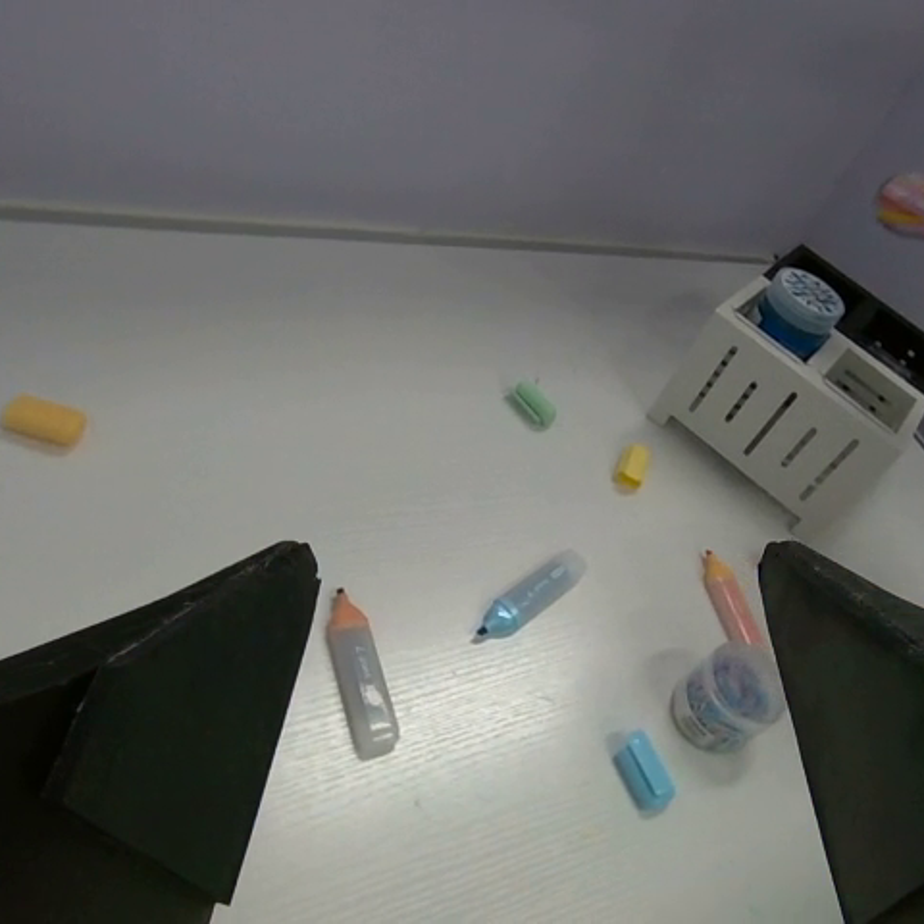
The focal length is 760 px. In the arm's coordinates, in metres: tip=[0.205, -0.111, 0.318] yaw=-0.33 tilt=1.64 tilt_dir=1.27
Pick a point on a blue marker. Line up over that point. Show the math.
Blue marker: at (549, 582)
Going straight down, the gripper lands at: (329, 915)
Gap right in the picture ≈ 0.106 m
Gap up in the picture ≈ 0.212 m
Picture right, in the arm's axes = (cos(yaw), sin(yaw)) = (cos(-0.33), sin(-0.33)) = (0.946, -0.324)
Picture up, in the arm's axes = (-sin(yaw), cos(yaw)) = (0.324, 0.946)
Move = gap right × picture right + gap up × picture up = 0.106 × (0.946, -0.324) + 0.212 × (0.324, 0.946) = (0.169, 0.166) m
Goal = tip + move = (0.205, -0.111) + (0.169, 0.166) = (0.374, 0.055) m
Distance to move = √(0.169² + 0.166²) = 0.237 m
Lined up already (within 0.02 m)? 0.237 ≥ 0.02, so no
